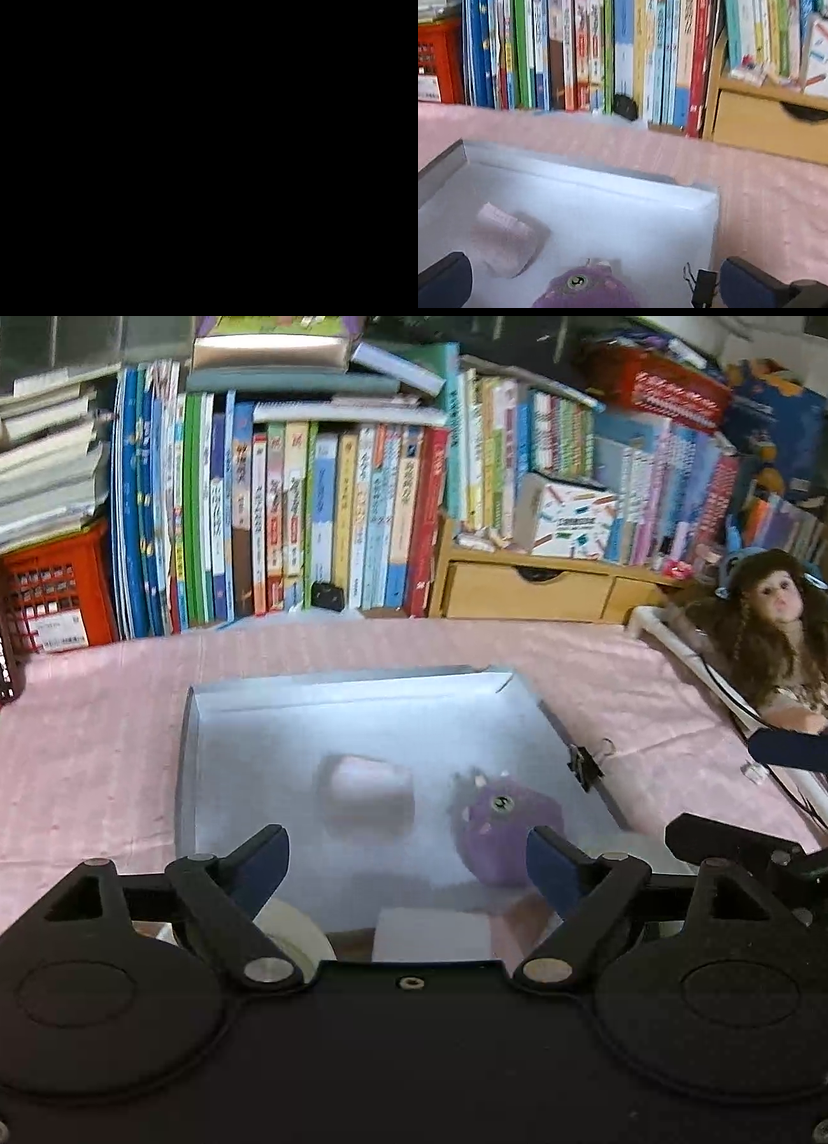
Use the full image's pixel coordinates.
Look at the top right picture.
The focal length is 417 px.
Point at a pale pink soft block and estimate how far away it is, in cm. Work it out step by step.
Location: (507, 240)
Endpoints: (469, 232), (536, 256)
Span in pixels = √((536 - 469)² + (256 - 232)²) = 71 px
Actual span ≈ 5.9 cm
Distance from the camera = focal length × actual span / span in pixels = 417 × 5.9 / 71 = 34.7 cm
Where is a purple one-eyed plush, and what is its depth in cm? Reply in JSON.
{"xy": [585, 301], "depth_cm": 27.1}
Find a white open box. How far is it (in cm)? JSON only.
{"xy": [707, 226], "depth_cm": 36.8}
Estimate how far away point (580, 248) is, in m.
0.36
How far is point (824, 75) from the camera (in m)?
0.45
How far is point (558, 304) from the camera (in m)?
0.27
